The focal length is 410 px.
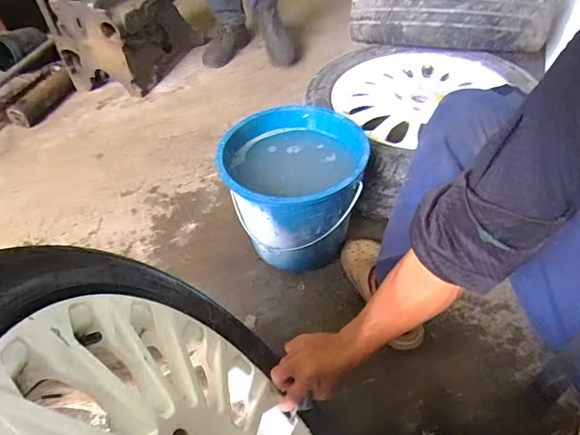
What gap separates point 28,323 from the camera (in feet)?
1.060

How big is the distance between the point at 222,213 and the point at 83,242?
357 millimetres

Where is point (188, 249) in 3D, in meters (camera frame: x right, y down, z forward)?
(-0.244, 0.077, 0.996)

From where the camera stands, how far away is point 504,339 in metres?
0.792

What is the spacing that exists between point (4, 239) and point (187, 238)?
50.0cm

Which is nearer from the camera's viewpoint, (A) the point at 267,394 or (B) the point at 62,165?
(A) the point at 267,394

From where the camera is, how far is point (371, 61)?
1197 millimetres

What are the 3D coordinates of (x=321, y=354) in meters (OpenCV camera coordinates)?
(0.040, 0.176, 0.530)

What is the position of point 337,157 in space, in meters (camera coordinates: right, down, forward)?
(0.097, -0.123, 0.842)

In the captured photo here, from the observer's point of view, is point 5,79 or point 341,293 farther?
point 5,79

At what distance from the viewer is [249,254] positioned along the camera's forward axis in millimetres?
971

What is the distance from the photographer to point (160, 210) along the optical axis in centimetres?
110.7

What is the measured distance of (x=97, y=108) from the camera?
5.116 ft

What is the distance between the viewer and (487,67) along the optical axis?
1.114 m

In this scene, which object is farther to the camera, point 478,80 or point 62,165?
point 62,165

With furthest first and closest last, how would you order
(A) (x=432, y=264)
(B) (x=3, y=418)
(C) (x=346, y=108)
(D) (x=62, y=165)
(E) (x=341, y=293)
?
(D) (x=62, y=165) > (C) (x=346, y=108) > (E) (x=341, y=293) > (A) (x=432, y=264) > (B) (x=3, y=418)

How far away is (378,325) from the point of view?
0.505 metres

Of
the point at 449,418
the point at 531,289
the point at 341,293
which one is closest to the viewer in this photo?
the point at 531,289

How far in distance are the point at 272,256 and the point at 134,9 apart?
1.091 meters

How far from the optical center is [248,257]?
0.965m

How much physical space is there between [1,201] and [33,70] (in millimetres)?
773

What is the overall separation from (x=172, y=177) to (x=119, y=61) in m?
0.601

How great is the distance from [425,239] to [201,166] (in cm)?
92.3
